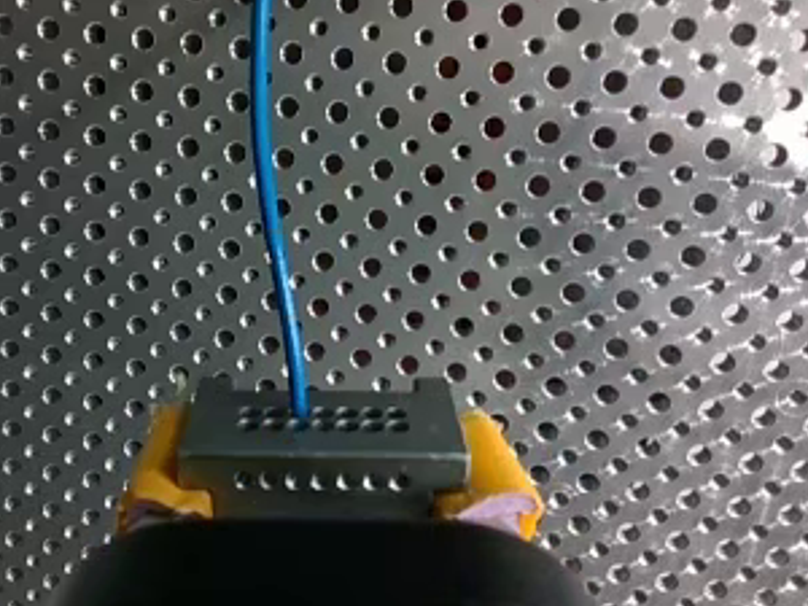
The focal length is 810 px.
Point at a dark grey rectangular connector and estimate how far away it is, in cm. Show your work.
Location: (354, 461)
Opposite edges: (181, 448), (464, 448)
Size in the image = 464 - 181 = 283 px
Real size ≈ 4.0 cm
Depth = focal length × real size / size in the image = 810 × 4.0 / 283 = 11.4 cm
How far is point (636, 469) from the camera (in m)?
0.336
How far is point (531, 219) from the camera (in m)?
0.315
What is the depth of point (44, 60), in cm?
33.1
